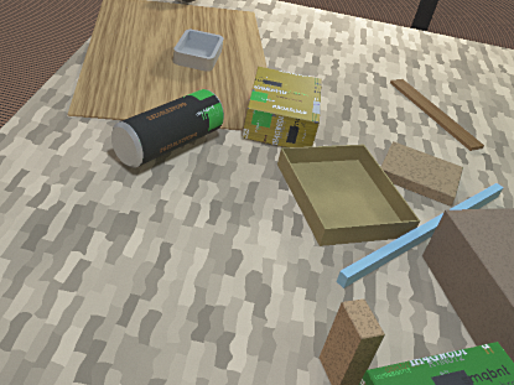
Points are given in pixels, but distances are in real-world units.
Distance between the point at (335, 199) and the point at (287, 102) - 14.1cm
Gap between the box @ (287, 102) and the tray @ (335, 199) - 1.6cm
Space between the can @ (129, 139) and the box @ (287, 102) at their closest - 2.6cm
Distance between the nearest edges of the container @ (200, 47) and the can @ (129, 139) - 12.9cm
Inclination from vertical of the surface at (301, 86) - 90 degrees
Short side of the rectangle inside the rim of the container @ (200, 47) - 5.0cm
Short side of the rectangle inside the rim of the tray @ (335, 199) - 10.5cm
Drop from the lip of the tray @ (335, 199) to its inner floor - 2.3cm
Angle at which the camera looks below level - 39 degrees
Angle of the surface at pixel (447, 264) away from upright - 0 degrees
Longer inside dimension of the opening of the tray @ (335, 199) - 13.1cm
